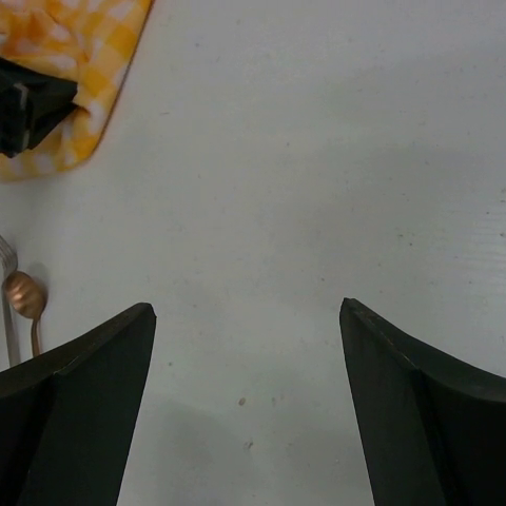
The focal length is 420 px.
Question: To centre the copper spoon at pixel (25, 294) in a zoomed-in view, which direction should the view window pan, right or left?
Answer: Left.

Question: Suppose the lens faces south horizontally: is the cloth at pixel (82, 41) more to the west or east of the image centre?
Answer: East.

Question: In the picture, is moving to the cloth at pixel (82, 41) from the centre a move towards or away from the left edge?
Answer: Towards.

